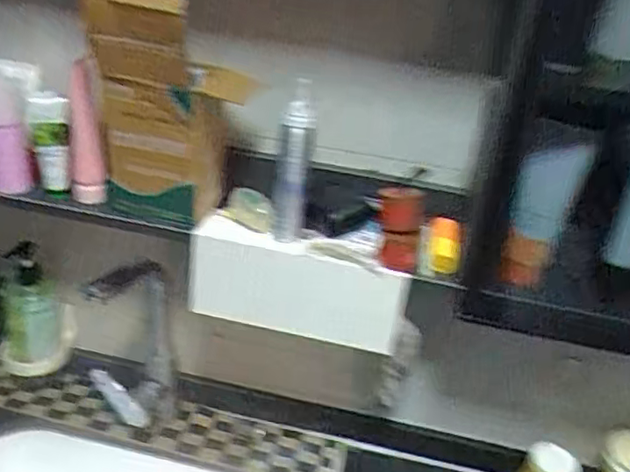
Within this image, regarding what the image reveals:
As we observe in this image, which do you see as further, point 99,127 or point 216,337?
point 216,337

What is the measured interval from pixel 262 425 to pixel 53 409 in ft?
0.991

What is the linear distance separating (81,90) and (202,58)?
0.133 meters

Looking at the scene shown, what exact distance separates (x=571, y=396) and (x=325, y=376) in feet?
1.044

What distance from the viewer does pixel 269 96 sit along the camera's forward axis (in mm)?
565

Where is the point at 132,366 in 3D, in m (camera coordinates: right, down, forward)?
(-0.271, 0.193, 0.886)

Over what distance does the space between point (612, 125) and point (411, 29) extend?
0.675ft

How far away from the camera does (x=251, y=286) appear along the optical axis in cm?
67.1

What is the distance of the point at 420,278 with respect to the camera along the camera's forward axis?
2.023 feet

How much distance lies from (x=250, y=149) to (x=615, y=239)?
0.398 m

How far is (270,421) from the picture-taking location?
870 millimetres

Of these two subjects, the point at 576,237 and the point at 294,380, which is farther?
the point at 294,380

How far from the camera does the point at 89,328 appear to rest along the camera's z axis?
2.900ft

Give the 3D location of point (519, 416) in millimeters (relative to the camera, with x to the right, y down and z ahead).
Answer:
(274, 241, 801)

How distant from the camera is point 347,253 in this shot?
2.025 feet

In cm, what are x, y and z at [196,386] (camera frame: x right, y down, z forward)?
(-17.6, 22.3, 88.9)

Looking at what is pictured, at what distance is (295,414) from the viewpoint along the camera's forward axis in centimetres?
87.5

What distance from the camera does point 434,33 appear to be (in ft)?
1.759

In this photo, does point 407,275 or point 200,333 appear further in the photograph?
point 200,333

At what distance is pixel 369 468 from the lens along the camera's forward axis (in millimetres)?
841

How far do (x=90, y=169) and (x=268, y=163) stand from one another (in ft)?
0.662
